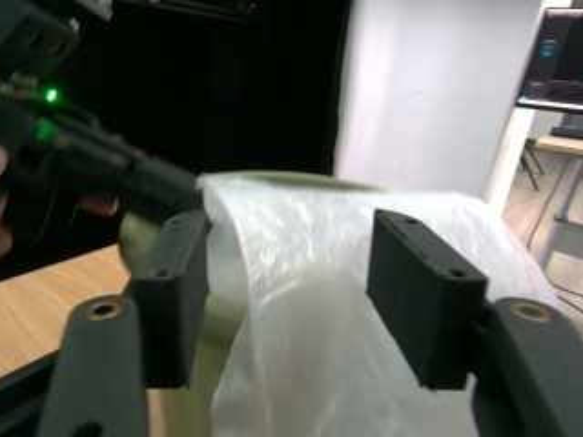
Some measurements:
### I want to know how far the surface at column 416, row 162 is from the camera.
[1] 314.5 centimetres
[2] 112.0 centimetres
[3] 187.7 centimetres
[3] 187.7 centimetres

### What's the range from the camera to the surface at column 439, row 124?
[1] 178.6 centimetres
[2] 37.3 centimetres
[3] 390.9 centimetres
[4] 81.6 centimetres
[1] 178.6 centimetres

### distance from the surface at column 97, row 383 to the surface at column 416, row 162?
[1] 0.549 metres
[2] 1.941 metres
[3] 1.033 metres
[2] 1.941 metres

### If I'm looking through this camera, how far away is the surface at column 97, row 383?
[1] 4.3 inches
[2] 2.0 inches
[2] 2.0 inches

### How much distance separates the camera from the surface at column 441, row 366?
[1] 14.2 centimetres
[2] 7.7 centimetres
[2] 7.7 centimetres

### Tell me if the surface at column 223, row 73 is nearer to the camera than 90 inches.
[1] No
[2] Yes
[2] Yes

